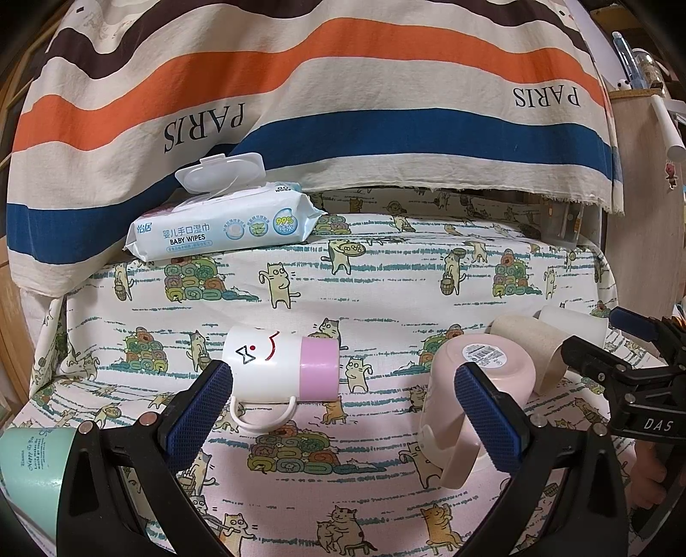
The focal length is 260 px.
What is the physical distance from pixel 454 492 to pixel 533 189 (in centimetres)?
41.0

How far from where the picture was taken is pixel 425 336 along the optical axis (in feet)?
1.006

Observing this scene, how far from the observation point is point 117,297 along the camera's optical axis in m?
0.238

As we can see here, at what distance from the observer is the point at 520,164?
12.01 inches

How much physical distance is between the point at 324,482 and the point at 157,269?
0.878 feet

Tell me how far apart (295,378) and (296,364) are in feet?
0.041

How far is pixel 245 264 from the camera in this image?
0.259 m

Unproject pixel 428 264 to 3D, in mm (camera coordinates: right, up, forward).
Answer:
(97, 25, 285)

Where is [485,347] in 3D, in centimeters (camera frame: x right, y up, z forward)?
(10.9, -4.6, 17.5)

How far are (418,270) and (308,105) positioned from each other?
0.236 meters

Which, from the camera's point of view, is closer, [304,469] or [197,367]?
[304,469]

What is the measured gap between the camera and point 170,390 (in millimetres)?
252

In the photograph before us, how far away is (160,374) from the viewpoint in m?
0.270

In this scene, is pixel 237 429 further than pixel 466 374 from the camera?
Yes

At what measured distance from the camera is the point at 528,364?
14.8cm

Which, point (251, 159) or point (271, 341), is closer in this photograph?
point (271, 341)

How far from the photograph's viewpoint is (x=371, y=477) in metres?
0.162
